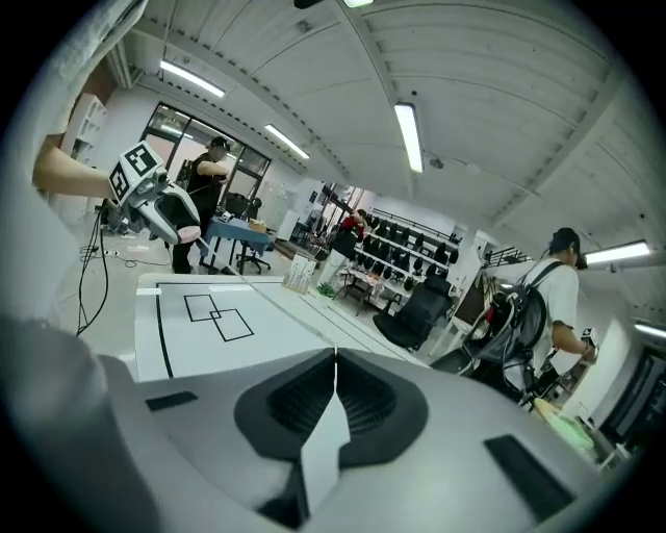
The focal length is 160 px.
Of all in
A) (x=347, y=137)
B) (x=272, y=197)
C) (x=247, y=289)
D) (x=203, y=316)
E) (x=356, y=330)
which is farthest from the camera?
(x=272, y=197)

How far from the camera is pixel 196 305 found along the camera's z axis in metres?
0.284

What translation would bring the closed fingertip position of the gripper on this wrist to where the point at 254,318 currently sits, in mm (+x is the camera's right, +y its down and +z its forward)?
(-198, 64, 248)

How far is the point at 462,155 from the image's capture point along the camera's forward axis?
5.005 ft

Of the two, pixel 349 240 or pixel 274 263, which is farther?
pixel 274 263

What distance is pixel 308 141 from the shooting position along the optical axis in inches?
106.47

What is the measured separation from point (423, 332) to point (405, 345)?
398mm

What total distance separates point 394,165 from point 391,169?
0.662ft

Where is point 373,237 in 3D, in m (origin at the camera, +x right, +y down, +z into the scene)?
(0.770, -0.704, 3.237)

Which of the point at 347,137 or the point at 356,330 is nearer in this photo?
the point at 356,330

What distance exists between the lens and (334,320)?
0.524 meters

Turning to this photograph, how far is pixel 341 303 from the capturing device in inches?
111.20

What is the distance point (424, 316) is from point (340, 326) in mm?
1549

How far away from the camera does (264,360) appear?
10.14 inches

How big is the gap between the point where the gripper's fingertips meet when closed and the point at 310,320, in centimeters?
37.6

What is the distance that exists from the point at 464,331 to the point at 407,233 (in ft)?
6.463

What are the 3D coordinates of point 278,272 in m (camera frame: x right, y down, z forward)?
(-1.161, 0.024, 3.004)

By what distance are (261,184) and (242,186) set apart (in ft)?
1.847

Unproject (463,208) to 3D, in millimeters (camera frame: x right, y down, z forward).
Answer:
(2761, -1360, 2731)

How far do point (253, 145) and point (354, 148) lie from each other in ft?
9.335

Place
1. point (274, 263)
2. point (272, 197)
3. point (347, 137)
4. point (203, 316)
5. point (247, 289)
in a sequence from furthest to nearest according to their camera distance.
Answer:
point (272, 197), point (274, 263), point (347, 137), point (247, 289), point (203, 316)

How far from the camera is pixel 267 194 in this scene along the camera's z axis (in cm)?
425.0

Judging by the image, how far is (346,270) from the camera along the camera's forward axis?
268.9 centimetres

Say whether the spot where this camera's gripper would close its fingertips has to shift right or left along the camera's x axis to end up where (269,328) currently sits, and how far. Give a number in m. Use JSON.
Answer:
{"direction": "left", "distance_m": 0.156}

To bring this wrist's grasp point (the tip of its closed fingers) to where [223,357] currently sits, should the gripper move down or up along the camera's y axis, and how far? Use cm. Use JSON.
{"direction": "down", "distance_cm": 9.7}

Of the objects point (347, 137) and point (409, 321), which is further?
point (347, 137)

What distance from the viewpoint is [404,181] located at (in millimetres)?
3110
